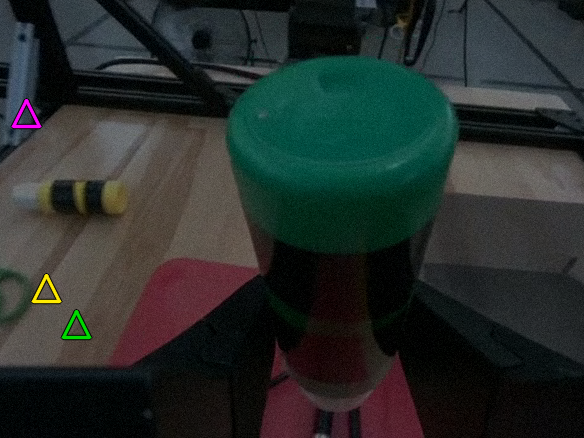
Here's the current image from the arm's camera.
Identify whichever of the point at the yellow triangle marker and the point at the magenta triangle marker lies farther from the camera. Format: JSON {"result": "point at the magenta triangle marker"}
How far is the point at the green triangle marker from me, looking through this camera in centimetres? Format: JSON {"result_cm": 31}
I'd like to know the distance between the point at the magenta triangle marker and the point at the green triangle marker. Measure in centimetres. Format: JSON {"result_cm": 33}
